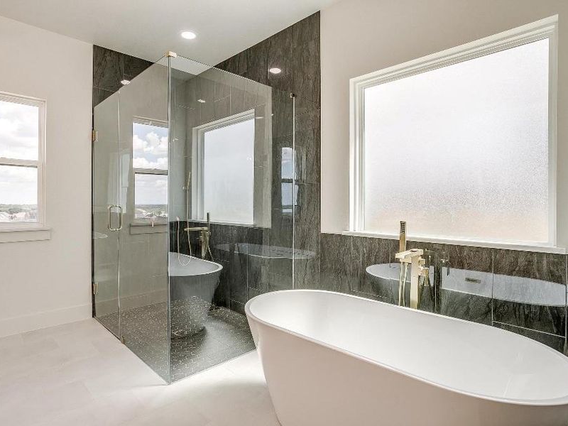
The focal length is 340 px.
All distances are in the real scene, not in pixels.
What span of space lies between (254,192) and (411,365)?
4.96 ft

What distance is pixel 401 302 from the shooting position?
223cm

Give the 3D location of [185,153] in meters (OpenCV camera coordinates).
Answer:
(-0.65, -0.40, 2.23)

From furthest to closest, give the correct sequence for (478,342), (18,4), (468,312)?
1. (18,4)
2. (468,312)
3. (478,342)

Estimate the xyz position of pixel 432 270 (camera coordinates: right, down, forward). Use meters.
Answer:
(0.93, 0.36, 2.18)

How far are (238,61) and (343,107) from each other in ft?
4.82

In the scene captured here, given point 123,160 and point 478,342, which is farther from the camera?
point 123,160

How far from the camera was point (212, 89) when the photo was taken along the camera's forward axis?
234 cm

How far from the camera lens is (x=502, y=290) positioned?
1923mm

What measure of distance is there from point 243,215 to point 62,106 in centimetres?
215

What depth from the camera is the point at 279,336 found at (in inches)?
65.0

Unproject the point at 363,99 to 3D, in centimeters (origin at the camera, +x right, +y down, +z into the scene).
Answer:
(60, -87, 262)

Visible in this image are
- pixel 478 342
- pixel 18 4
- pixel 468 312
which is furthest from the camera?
pixel 18 4

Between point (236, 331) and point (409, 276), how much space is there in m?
1.33

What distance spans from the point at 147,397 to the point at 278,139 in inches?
78.4

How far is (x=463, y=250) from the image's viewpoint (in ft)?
6.78

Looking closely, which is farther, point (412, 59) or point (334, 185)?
point (334, 185)

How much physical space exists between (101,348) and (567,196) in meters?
3.23

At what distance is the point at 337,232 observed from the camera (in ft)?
8.81

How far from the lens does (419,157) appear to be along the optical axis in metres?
2.36

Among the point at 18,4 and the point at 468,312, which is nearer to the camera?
the point at 468,312

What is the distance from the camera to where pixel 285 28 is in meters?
3.02

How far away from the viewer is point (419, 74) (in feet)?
7.67
